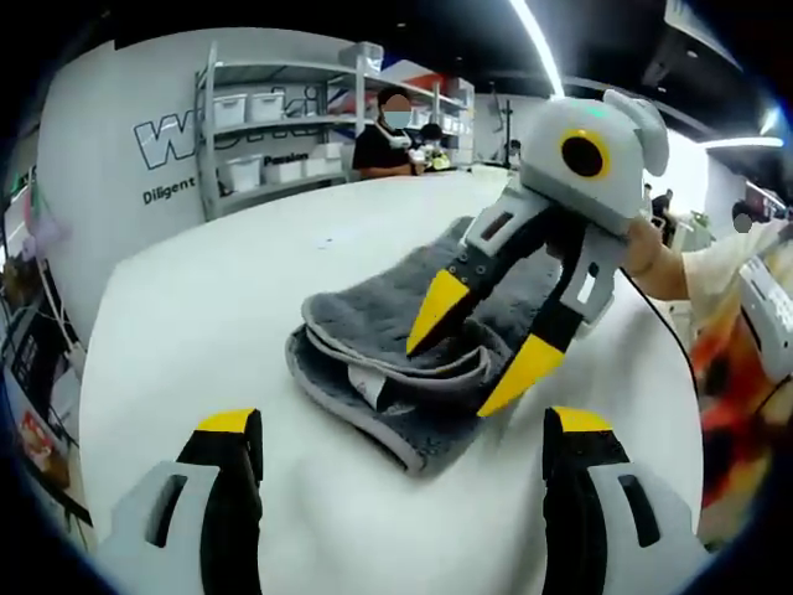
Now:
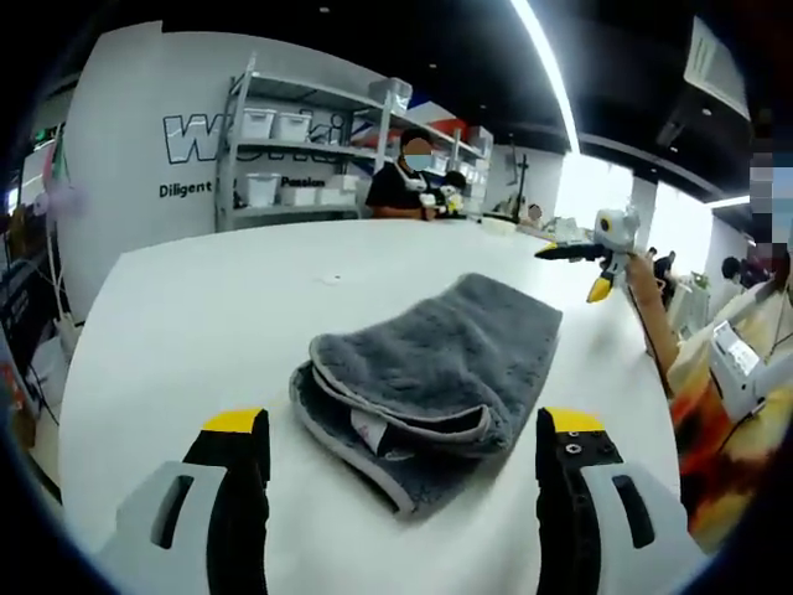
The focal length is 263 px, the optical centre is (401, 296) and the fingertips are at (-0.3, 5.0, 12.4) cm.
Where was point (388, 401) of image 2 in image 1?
[386, 354]
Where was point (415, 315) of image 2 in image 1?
[409, 264]
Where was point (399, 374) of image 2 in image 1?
[396, 324]
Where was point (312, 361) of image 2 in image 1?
[306, 323]
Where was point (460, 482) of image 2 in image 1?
[468, 431]
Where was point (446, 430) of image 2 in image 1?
[446, 377]
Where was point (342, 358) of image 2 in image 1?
[336, 315]
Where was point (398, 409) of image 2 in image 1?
[396, 361]
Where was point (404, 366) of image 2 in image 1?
[401, 315]
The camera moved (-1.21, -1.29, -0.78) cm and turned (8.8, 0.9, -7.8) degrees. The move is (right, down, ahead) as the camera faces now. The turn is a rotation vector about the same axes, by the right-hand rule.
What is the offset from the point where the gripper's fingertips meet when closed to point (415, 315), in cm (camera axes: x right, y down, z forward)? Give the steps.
In image 1: (409, 264)
Lens distortion: small
Corrected for the turn = (409, 264) rotated by (-8.8, -0.9, 7.8) degrees = (406, 306)
Shift in x = 406 − 415 = -9 px, too small to triangulate
Depth ≈ 30.5 cm
Right of the camera = (x − centre x) × depth / focal length = (415 − 401) × 30.5 / 263 = 1.6 cm
Down from the camera = (y − centre y) × depth / focal length = (315 − 296) × 30.5 / 263 = 2.2 cm
Offset = (right, down, depth) − fingertips = (1.6, 2.2, 30.5) − (-0.3, 5.0, 12.4) = (1.9, -2.8, 18.1) cm
Would the fingertips close on that exact spot? no
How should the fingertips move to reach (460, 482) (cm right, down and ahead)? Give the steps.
In image 1: (468, 431)
Lens distortion: too large to triangulate
Depth ≈ 13.2 cm
Right of the camera ≈ 3.7 cm
Down from the camera ≈ 11.7 cm
Offset = (right, down, depth) − fingertips = (3.7, 11.7, 13.2) − (-0.3, 5.0, 12.4) = (4.0, 6.7, 0.8) cm
Would the fingertips close on that exact spot? no
